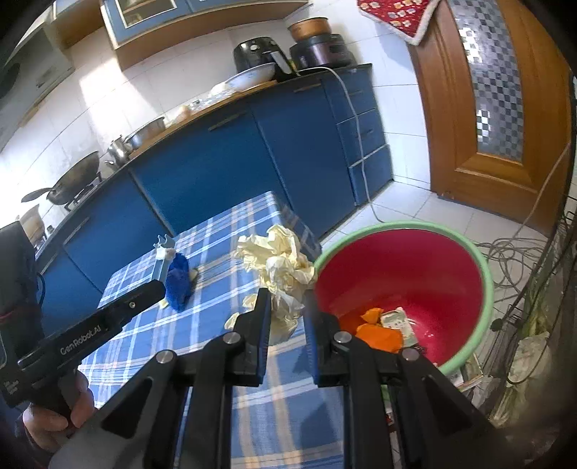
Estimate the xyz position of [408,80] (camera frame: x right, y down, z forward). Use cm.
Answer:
(62.9, -81.0, 78.9)

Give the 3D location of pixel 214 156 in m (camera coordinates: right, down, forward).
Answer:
(-0.246, -0.285, 0.701)

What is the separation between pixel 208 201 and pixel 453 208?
1207 millimetres

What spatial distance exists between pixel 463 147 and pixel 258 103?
95.9 centimetres

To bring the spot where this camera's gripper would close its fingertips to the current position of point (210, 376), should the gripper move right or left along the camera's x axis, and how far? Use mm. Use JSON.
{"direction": "left", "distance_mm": 25}

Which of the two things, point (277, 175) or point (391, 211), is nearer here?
point (277, 175)

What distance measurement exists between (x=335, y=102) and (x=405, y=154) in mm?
567

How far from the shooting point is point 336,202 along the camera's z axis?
111.5 centimetres

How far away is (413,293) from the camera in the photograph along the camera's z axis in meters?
0.379

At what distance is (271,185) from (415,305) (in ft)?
2.227

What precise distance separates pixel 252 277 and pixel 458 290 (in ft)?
1.036

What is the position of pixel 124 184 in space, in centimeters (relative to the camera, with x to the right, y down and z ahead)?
(-51.8, -17.4, 56.1)

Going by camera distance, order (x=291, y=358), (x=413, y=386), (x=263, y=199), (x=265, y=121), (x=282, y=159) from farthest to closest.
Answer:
(x=282, y=159) → (x=265, y=121) → (x=263, y=199) → (x=291, y=358) → (x=413, y=386)

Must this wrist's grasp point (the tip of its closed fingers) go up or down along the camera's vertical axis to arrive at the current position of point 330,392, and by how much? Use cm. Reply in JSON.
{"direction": "down", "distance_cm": 9.5}

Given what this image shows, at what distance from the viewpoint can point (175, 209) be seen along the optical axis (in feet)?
2.265

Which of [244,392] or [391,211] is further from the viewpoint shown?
[391,211]

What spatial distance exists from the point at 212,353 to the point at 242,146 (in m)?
0.784

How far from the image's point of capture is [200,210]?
0.744 m

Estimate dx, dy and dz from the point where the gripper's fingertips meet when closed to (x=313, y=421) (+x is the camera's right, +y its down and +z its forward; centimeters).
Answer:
(2.2, 11.7, 0.8)

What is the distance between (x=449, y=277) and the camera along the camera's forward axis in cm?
27.5

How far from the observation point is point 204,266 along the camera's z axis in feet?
1.237

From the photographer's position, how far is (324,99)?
846 millimetres

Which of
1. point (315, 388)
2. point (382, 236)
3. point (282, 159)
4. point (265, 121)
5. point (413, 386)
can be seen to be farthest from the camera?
point (282, 159)

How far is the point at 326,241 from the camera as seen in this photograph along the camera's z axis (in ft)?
3.748

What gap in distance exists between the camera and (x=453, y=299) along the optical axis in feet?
0.907

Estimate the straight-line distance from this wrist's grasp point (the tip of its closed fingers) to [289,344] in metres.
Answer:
0.106

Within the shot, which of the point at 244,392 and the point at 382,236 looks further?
the point at 382,236
